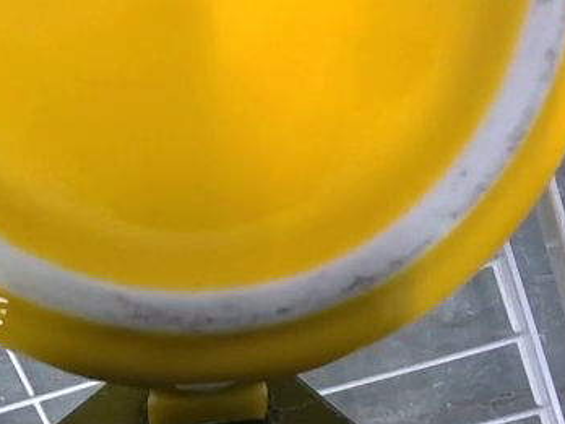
In the actual world, point x=452, y=44 is how far from point x=543, y=52? Answer in centimeters. I get 1.0 cm.
Point x=54, y=169 to point x=20, y=169, how far? Answer in centimeters. Roughly 0.4 cm in a straight line.
which one is more distant point x=564, y=410 or point x=452, y=44 Point x=564, y=410.
Could you estimate how far point x=284, y=328 is from the camera? Answer in centimeters. Roughly 7.2 cm.
